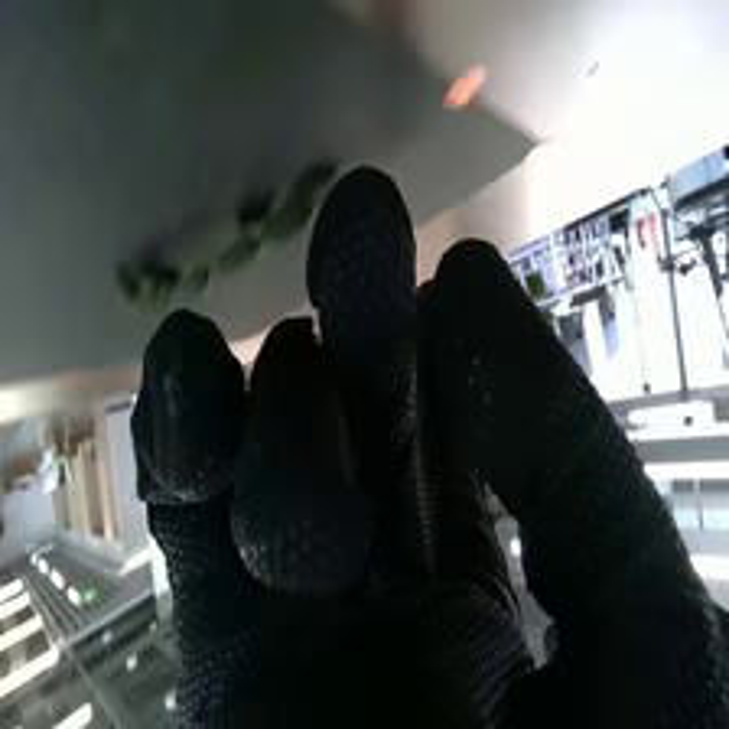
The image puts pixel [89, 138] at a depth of 9.0 centimeters.
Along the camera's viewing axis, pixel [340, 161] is 13.5 centimeters out.
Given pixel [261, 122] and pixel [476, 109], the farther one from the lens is pixel [476, 109].
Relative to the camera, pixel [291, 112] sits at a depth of 10.6 centimeters.
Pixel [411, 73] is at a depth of 11.0 centimeters.
